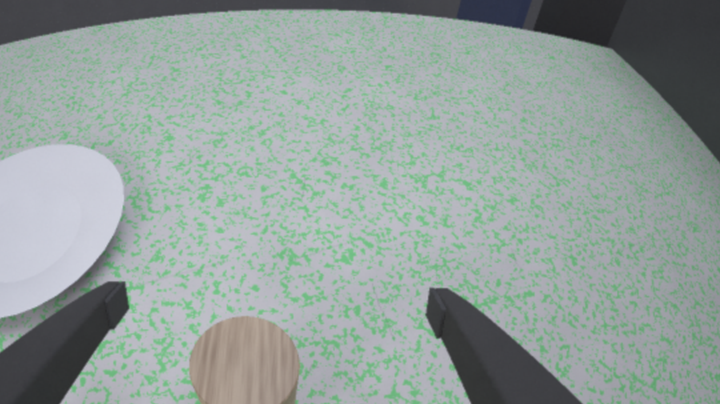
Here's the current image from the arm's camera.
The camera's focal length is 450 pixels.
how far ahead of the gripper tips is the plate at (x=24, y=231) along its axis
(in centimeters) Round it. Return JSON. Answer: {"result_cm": 10}
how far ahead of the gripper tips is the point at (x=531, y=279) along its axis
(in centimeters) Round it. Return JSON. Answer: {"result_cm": 9}
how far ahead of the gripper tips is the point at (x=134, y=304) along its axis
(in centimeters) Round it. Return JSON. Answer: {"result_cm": 6}
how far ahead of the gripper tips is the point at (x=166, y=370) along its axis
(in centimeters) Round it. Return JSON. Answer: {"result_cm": 3}
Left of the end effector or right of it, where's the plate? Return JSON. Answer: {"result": "left"}
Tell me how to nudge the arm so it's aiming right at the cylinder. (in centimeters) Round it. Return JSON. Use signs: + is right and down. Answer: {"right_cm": -1, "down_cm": 2}
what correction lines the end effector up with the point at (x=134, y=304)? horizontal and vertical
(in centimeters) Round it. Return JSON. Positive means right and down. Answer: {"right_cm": -8, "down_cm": 4}
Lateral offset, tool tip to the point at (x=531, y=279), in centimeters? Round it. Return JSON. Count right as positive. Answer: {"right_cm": 15}
